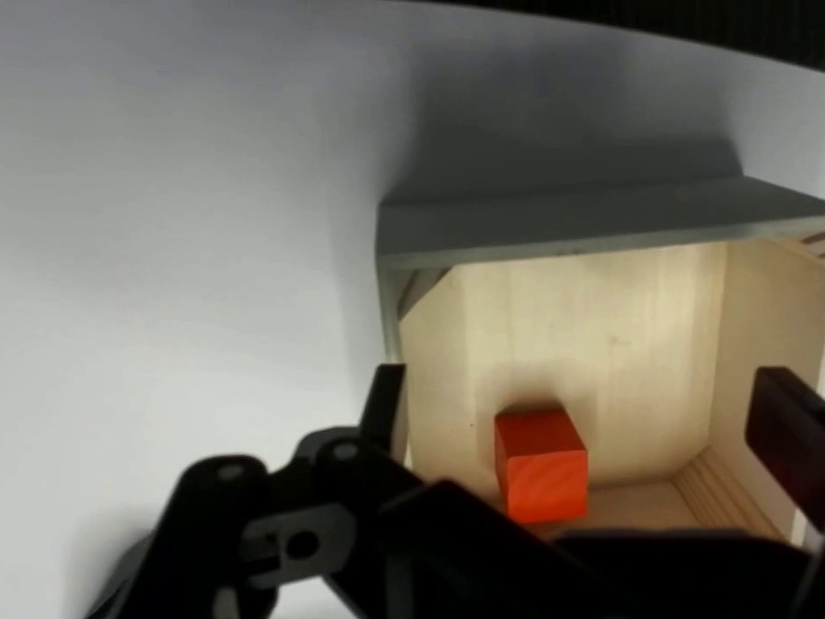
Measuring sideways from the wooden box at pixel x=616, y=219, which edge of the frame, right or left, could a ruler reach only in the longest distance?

left

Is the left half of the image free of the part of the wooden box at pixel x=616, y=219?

yes

